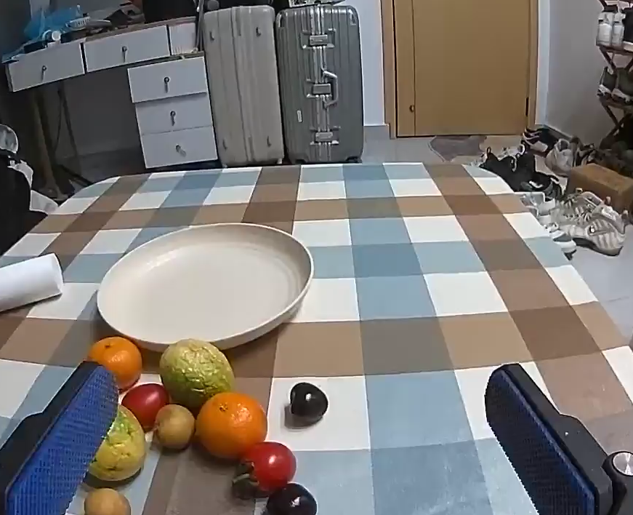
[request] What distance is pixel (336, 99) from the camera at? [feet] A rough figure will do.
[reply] 6 ft, roughly.
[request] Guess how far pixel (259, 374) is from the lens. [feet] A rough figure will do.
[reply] About 1 ft from the camera.
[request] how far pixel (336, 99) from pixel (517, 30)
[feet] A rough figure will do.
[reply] About 4 ft apart.
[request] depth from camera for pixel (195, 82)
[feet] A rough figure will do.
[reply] I'd estimate 6 ft.
